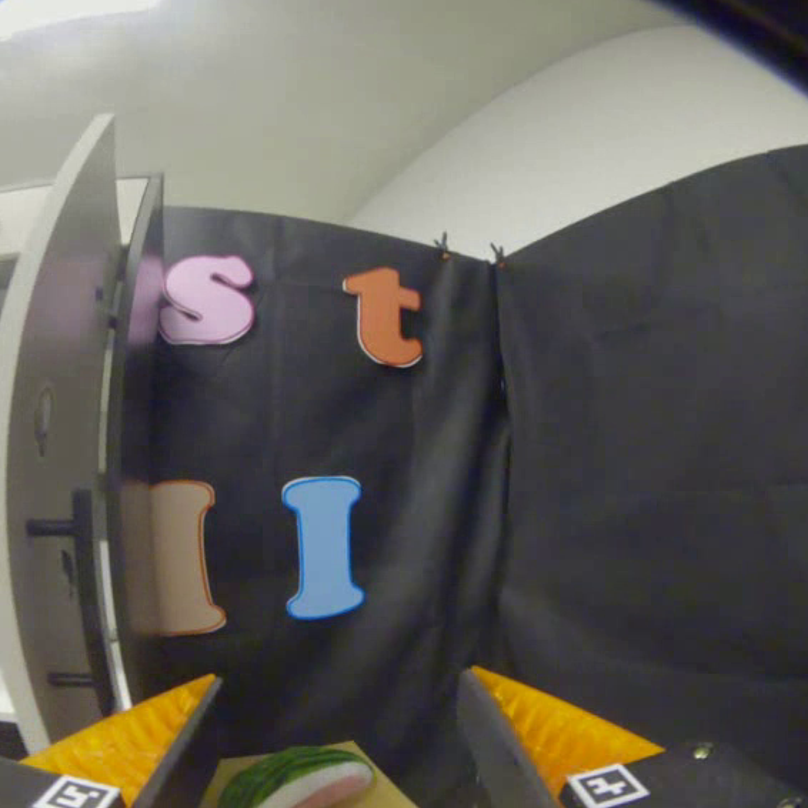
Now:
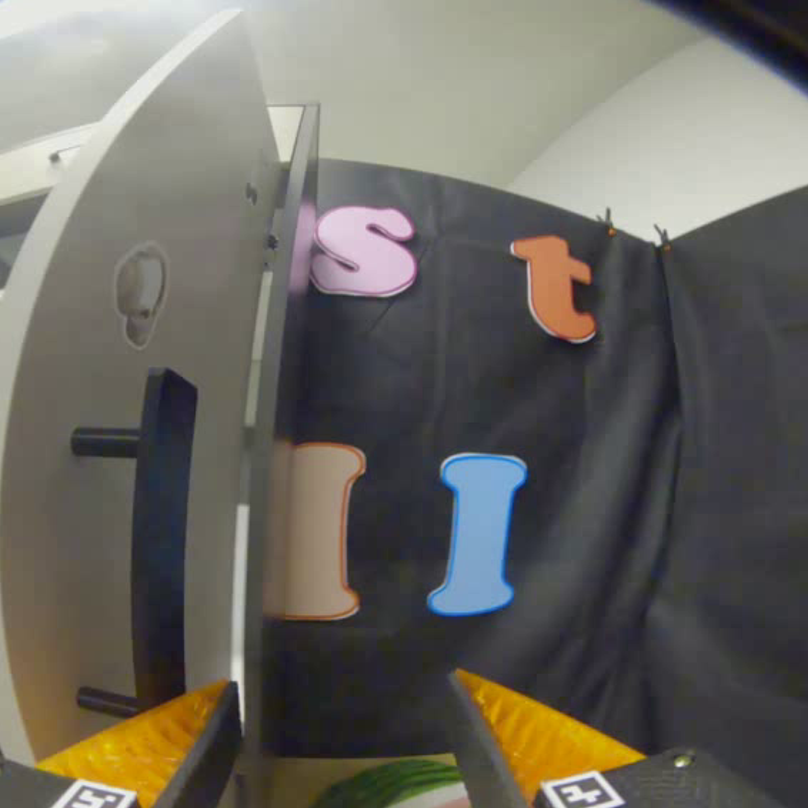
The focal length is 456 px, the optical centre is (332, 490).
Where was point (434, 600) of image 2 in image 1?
[292, 607]
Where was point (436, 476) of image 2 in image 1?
[278, 500]
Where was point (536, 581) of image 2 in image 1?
[383, 582]
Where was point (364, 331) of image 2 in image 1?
[207, 377]
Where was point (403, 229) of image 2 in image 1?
[243, 276]
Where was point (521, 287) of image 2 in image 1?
[352, 321]
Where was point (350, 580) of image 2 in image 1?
[214, 597]
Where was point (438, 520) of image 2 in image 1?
[286, 538]
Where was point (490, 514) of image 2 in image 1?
[331, 528]
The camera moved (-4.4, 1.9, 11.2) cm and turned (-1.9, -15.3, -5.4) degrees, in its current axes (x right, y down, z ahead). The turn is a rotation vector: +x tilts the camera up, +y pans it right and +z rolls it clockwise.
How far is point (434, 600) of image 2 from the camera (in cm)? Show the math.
Same point in image 1: (292, 607)
Lens distortion: too large to triangulate
Depth ≈ 73.7 cm
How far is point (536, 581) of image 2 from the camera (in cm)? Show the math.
Same point in image 1: (383, 582)
Lens distortion: too large to triangulate
Depth ≈ 75.1 cm
